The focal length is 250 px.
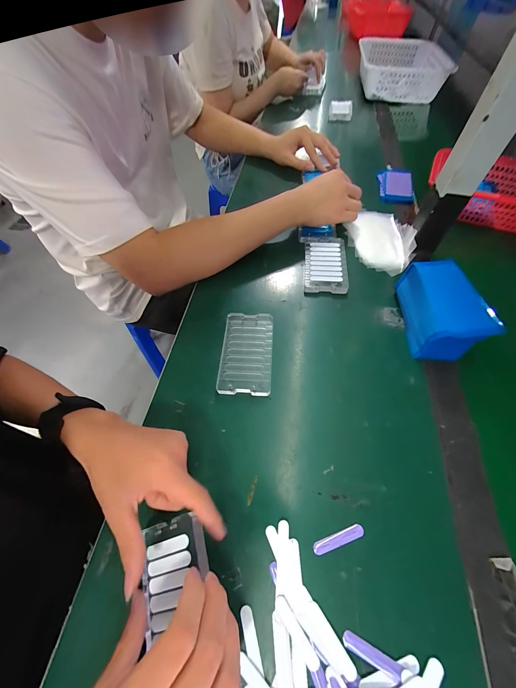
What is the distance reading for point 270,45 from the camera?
1.044 metres

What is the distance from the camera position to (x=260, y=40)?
2.896 ft

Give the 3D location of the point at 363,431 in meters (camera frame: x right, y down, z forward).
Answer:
(0.122, 0.102, 0.295)

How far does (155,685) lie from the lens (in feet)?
0.469

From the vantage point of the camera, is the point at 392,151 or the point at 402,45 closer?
the point at 392,151

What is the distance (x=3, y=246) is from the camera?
1.461 metres

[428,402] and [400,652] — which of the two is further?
[428,402]

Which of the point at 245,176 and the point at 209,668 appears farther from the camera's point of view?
the point at 245,176

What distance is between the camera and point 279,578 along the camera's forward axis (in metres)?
0.231

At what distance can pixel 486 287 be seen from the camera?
510mm

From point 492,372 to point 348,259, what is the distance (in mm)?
403

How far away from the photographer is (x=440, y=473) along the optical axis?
10.66 inches

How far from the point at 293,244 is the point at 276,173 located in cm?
26.4

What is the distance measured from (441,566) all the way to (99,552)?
1.060 ft

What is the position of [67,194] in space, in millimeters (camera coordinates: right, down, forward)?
(-244, -192, 325)

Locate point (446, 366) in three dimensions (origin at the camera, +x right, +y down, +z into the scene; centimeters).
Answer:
(25.9, 3.2, 35.0)

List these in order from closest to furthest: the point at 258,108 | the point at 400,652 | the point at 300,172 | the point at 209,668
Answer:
the point at 209,668
the point at 400,652
the point at 300,172
the point at 258,108

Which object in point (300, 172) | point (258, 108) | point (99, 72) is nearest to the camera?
point (99, 72)

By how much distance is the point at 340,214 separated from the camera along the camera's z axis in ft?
1.470

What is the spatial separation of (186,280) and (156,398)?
20.8cm

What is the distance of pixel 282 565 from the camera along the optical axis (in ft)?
0.774

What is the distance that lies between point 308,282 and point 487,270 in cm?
38.3

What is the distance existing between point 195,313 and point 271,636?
1.203 feet
